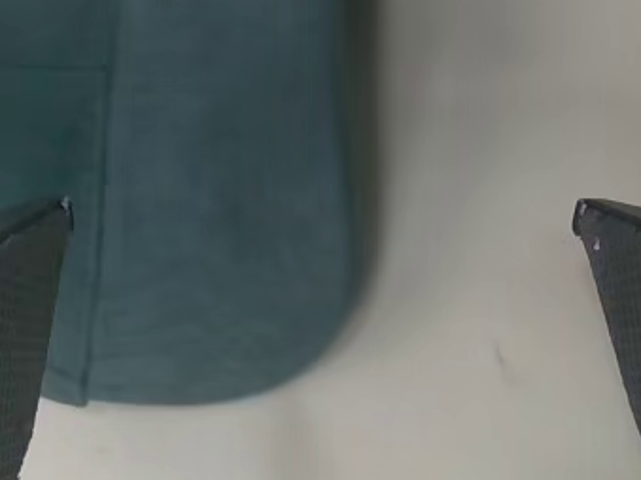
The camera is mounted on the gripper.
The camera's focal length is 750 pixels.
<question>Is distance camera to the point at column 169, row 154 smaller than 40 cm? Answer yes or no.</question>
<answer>Yes</answer>
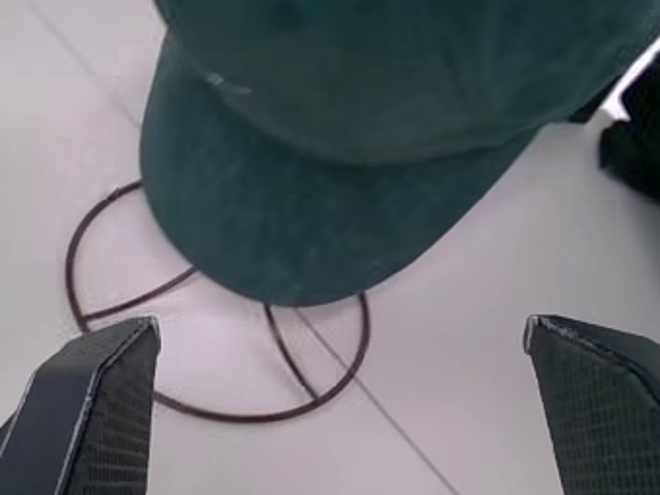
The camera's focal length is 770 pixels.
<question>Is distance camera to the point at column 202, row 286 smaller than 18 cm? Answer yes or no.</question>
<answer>No</answer>
